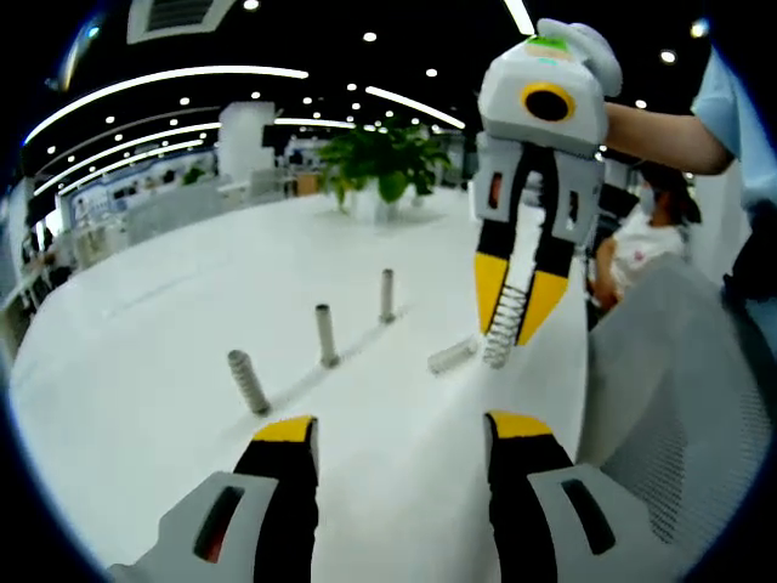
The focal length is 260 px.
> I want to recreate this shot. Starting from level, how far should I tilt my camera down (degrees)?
28
